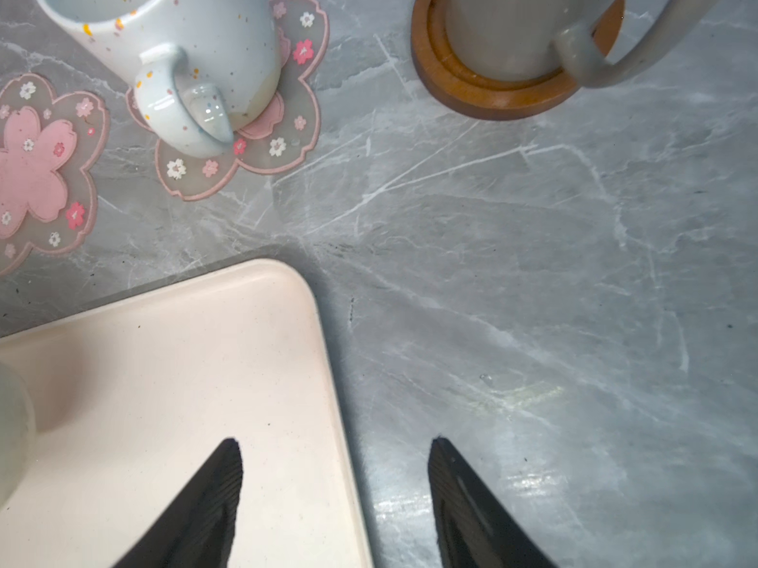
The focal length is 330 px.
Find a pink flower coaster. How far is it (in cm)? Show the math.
Location: (21, 182)
Endpoints: (12, 269), (40, 76)
Size in the image = sqrt((40 - 12)**2 + (269 - 76)**2) = 195 px
True size ~ 15.0 cm
Depth = focal length * true size / size in the image = 330 * 15.0 / 195 = 25.4 cm
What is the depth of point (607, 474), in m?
0.157
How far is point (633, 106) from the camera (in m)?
0.174
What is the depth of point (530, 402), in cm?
16.7
